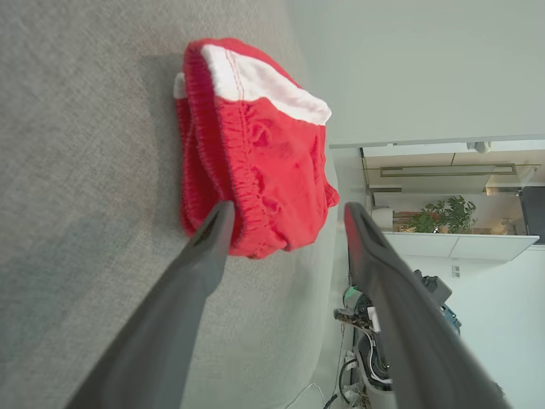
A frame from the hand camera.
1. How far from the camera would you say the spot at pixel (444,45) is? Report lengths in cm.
About 61.9 centimetres.
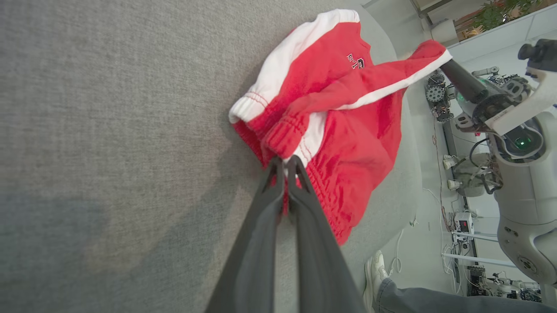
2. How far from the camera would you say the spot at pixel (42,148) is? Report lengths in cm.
About 7.5 centimetres.
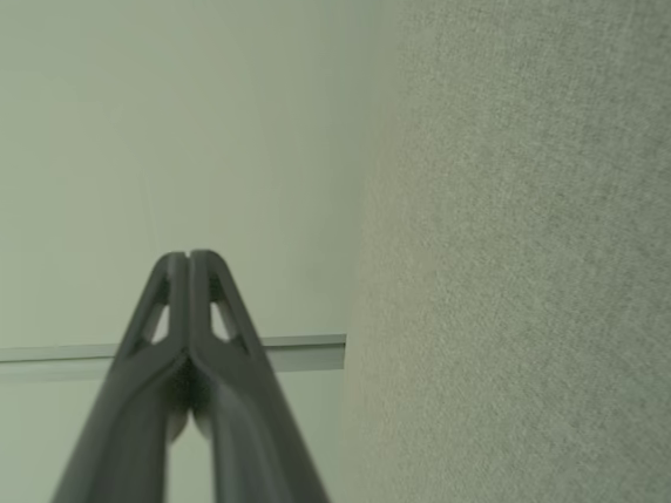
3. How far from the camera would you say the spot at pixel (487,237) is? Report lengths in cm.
About 23.7 centimetres.
